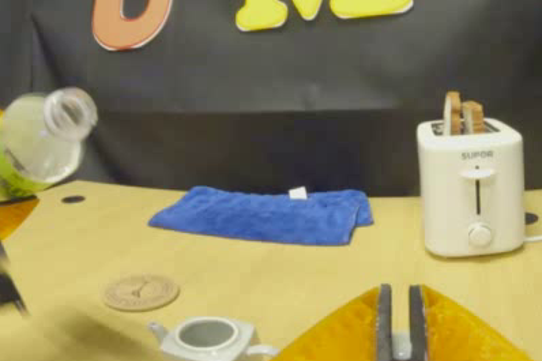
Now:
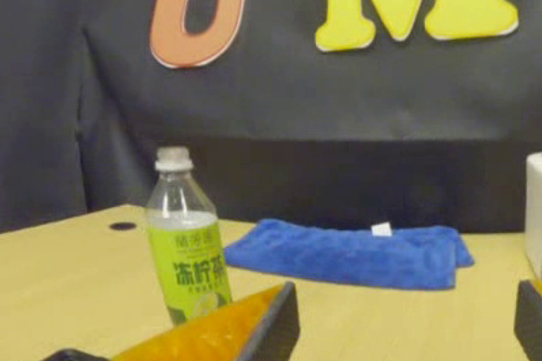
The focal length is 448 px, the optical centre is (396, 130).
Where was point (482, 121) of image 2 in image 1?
[381, 93]
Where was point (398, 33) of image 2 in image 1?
[307, 13]
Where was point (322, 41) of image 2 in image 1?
[241, 22]
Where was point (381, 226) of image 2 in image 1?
[298, 190]
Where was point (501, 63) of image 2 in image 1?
[398, 39]
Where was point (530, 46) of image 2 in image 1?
[424, 24]
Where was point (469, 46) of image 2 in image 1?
[369, 25]
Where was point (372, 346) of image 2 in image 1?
[264, 289]
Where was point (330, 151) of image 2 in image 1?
[250, 124]
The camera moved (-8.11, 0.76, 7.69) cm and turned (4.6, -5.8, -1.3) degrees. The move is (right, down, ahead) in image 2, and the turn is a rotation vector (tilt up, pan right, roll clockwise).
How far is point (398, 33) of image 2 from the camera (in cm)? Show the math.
Match in image 1: (307, 13)
Lens distortion: too large to triangulate
Estimated depth ≈ 73.4 cm
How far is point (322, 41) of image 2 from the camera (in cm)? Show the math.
Match in image 1: (241, 22)
Lens distortion: too large to triangulate
Estimated depth ≈ 79.3 cm
